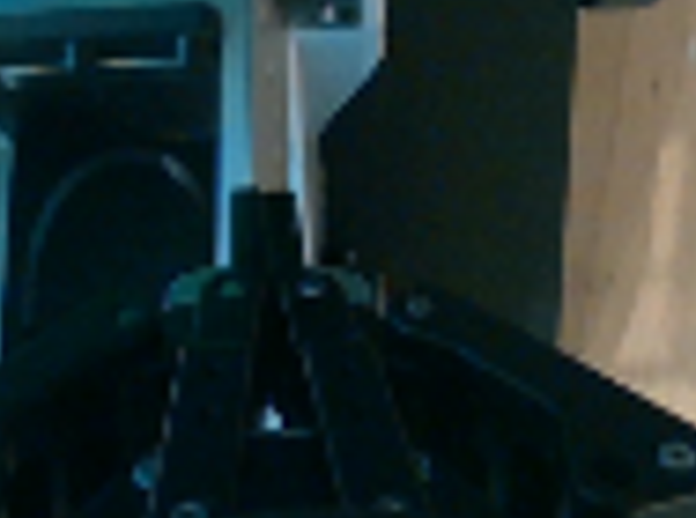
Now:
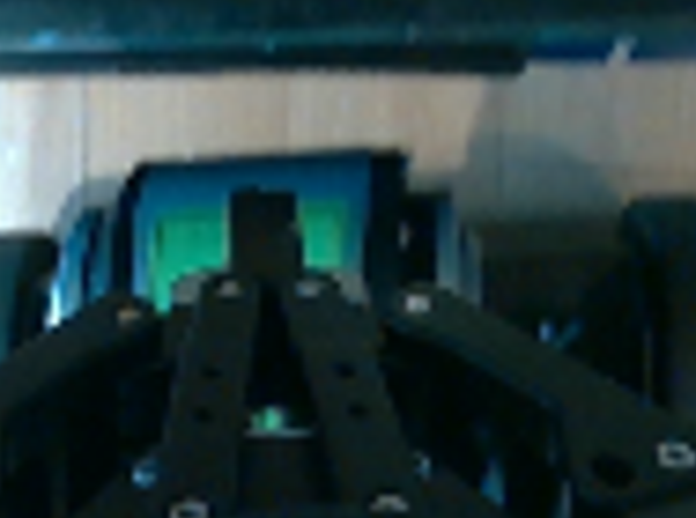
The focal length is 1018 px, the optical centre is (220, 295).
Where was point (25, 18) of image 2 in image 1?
out of view
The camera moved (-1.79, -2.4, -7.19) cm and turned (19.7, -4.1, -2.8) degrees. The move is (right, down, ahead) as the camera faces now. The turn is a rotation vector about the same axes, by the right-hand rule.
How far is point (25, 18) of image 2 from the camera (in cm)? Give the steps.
Same point in image 1: out of view, so can't triangulate
Estimated depth: about 22.8 cm
